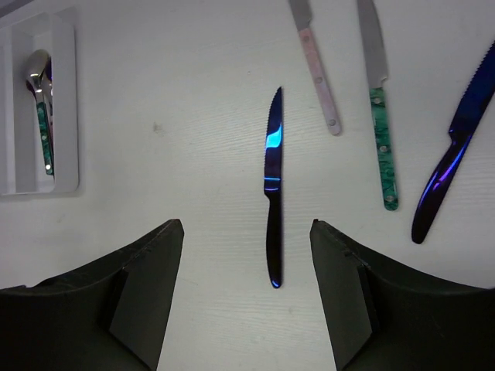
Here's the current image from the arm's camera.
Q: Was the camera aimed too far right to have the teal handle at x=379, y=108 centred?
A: no
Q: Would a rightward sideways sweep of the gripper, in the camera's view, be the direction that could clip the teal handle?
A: yes
